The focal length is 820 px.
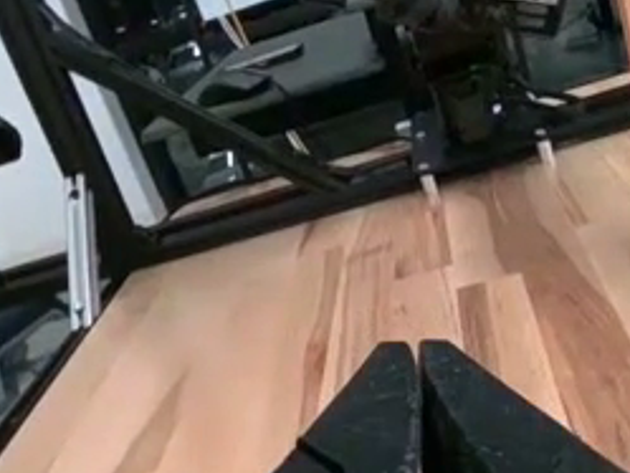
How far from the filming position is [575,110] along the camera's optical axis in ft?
2.50

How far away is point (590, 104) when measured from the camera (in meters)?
0.77

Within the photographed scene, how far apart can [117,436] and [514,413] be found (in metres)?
0.48

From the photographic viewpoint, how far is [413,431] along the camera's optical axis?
3.07 inches

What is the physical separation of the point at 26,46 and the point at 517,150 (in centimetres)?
45.2

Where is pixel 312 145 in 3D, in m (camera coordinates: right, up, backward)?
(-0.002, 0.121, -1.094)

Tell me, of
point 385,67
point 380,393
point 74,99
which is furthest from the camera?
point 385,67

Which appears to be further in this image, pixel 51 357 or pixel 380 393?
pixel 51 357

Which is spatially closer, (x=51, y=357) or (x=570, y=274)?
(x=570, y=274)

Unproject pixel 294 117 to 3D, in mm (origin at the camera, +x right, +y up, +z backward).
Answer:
(-26, 161, -1109)

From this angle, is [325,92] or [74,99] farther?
[325,92]

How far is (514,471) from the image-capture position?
69 millimetres

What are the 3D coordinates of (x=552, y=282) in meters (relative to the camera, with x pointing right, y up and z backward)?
(0.151, -0.029, -0.515)

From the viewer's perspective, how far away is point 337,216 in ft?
2.52

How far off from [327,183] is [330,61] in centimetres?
44.9

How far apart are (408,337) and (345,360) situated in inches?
1.65

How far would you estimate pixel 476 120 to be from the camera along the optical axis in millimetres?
736

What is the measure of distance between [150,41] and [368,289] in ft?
10.94

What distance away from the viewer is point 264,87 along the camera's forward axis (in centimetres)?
112.4

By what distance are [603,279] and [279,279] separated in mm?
272

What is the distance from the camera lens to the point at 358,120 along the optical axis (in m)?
1.10

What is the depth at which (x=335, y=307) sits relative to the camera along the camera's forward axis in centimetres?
58.7

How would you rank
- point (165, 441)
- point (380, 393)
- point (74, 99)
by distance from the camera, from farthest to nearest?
point (74, 99) > point (165, 441) > point (380, 393)
